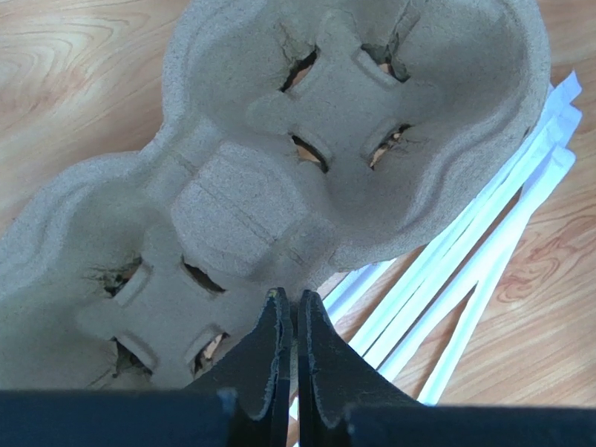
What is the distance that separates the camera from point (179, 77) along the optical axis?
0.145m

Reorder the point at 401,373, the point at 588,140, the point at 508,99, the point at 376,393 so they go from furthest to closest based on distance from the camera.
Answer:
the point at 588,140 > the point at 401,373 > the point at 508,99 > the point at 376,393

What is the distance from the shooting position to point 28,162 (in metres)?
0.202

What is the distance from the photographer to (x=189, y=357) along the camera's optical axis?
0.173 m

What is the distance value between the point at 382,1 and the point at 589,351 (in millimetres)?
259

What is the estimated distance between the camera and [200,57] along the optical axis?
148 millimetres

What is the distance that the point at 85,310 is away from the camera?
17.1 cm

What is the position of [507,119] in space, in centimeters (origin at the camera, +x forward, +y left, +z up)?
(14.7, -6.3, 3.1)

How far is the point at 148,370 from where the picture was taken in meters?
0.179

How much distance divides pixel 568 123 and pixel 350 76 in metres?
0.167

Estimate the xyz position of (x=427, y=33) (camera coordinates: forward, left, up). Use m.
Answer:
(0.166, -0.044, 0.064)

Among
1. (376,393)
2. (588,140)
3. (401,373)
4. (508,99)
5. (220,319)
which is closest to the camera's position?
(376,393)

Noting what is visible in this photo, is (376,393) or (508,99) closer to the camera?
(376,393)

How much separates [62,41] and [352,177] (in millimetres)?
134

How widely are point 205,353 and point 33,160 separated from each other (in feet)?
0.361

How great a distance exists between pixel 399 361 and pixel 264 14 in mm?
187

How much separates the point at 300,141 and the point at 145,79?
8.2 cm

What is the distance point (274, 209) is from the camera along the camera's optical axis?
0.147 m

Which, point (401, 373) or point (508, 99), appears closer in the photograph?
point (508, 99)

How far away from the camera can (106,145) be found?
0.689 feet

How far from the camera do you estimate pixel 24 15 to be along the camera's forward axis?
0.197 metres

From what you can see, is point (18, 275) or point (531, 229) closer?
point (18, 275)

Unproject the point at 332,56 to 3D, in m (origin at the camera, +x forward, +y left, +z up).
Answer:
(0.178, -0.013, 0.061)
